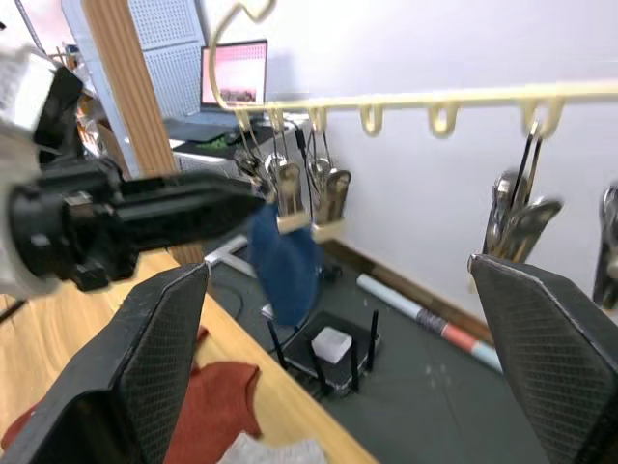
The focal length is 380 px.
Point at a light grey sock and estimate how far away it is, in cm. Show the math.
Position in the image: (245, 449)
Edge pixels: (229, 448), (320, 448)
Span in pixels = 320 − 229 = 91 px
Actual span ≈ 7.0 cm
Depth = focal length × actual span / span in pixels = 380 × 7.0 / 91 = 29.2 cm
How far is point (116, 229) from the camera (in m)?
0.163
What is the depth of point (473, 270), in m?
0.106
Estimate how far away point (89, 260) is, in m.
0.163
